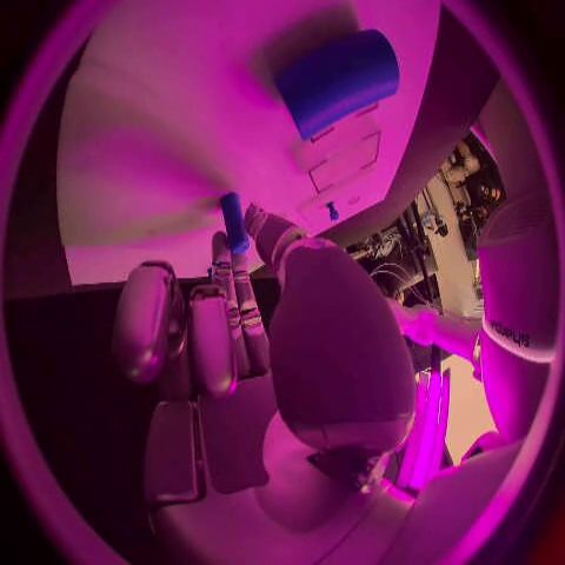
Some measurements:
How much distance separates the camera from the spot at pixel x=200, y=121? I'd estimate 64 millimeters.
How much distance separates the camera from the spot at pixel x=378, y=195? I'd estimate 254 millimeters.
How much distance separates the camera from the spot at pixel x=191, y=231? I'd estimate 150 millimeters.
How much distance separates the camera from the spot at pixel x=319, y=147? I'd estimate 100 millimeters.
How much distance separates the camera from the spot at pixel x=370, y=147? I'd estimate 102 millimeters.
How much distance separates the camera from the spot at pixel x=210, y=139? I'd estimate 77 millimeters.
